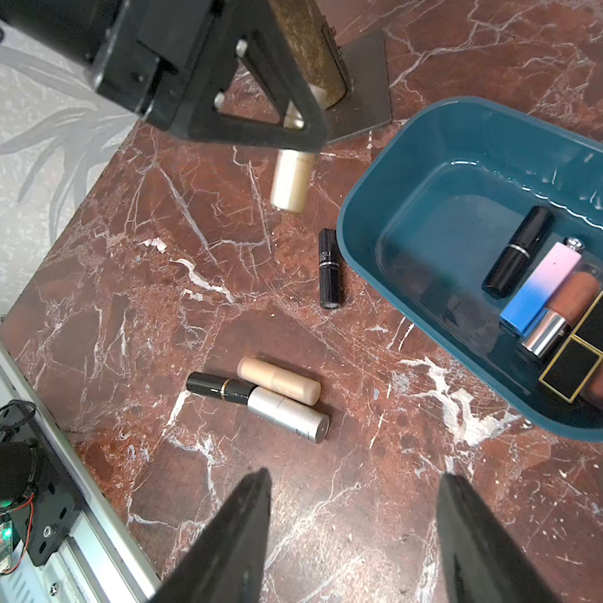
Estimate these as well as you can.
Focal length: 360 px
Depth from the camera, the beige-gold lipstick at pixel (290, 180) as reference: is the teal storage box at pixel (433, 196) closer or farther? farther
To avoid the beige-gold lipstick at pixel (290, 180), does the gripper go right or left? right
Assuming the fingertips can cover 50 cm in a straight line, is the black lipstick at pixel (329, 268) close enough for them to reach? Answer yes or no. Yes
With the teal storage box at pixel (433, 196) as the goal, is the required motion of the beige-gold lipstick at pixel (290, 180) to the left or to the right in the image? right
